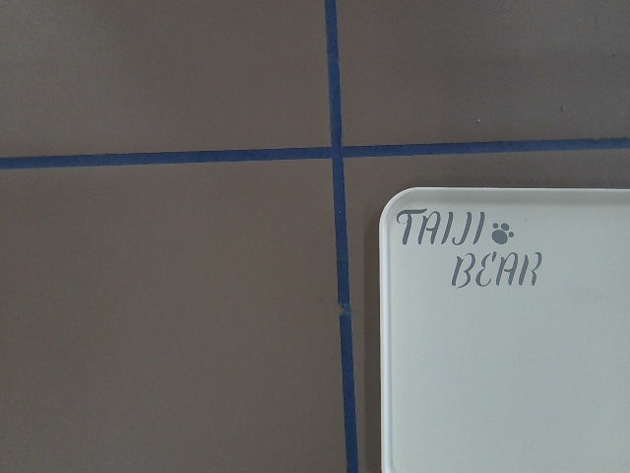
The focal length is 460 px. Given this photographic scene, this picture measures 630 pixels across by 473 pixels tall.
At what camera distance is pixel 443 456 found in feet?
1.280

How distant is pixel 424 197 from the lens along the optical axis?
400 millimetres

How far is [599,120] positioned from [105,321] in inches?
18.55

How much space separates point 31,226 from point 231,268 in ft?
0.562

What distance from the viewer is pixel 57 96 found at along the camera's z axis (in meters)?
0.391

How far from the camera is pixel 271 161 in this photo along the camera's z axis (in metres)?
0.398

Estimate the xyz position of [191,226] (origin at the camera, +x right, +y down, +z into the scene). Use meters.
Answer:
(-0.106, -0.011, 0.392)

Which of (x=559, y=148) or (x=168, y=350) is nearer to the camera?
(x=168, y=350)

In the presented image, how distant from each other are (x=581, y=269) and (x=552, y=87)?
166mm

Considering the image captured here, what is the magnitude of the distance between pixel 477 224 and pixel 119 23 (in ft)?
1.176

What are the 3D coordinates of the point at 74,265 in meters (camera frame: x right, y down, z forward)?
(-0.203, 0.022, 0.386)

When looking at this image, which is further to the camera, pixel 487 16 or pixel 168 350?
pixel 487 16

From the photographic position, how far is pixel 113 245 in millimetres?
388

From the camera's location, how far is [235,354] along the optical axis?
38.9 centimetres

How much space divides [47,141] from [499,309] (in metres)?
0.415

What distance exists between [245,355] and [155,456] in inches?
4.40

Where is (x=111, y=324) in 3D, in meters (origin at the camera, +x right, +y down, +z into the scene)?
(-0.171, 0.072, 0.385)

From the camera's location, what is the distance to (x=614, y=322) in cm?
40.5

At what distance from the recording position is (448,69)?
0.410 m

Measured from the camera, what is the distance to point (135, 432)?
0.382 meters
